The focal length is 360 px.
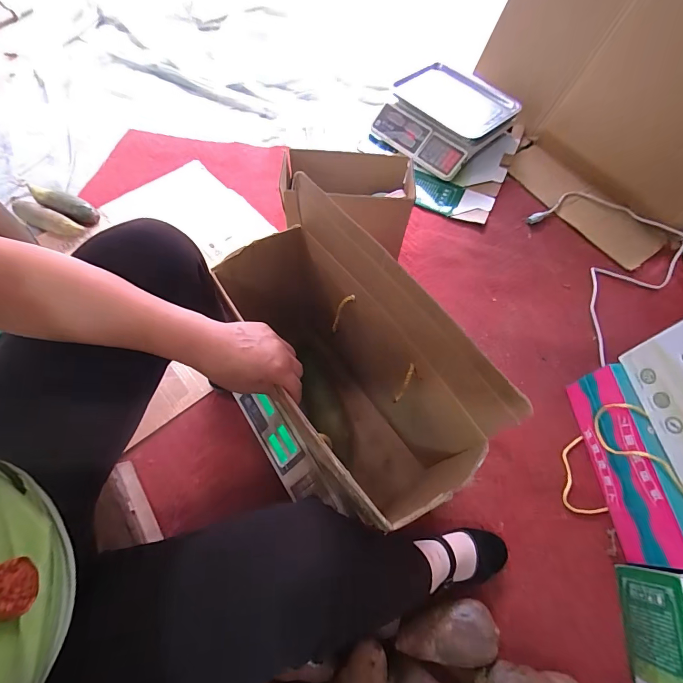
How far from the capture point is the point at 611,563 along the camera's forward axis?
65.1 cm

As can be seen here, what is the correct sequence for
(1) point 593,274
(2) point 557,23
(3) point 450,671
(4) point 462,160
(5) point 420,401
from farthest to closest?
(2) point 557,23
(4) point 462,160
(1) point 593,274
(3) point 450,671
(5) point 420,401

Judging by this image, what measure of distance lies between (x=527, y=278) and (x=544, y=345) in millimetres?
194

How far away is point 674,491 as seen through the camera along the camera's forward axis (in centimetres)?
57.9

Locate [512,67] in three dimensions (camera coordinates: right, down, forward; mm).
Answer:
(652, -1044, 1357)

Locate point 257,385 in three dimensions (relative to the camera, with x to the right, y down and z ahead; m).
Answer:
(-0.087, 0.045, 0.369)

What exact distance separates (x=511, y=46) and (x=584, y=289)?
0.994m

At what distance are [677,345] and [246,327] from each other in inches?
26.60

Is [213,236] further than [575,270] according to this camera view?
Yes

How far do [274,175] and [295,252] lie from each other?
25.09 inches

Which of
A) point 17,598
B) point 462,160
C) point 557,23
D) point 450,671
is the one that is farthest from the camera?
point 557,23

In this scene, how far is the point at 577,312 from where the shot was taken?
2.934 ft

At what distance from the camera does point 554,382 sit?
0.798 metres

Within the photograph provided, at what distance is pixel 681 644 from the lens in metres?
0.504

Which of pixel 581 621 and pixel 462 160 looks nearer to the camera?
pixel 581 621

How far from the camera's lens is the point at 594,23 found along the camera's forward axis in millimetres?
1206

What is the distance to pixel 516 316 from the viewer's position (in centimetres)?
88.2

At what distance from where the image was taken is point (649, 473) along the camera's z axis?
605 millimetres

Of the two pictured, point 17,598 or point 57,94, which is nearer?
point 17,598

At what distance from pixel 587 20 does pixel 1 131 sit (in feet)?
6.404

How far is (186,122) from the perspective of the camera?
1.241 meters

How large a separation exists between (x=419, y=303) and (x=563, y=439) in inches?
23.80

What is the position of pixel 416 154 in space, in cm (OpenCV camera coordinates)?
(23.2, -57.6, 109.7)
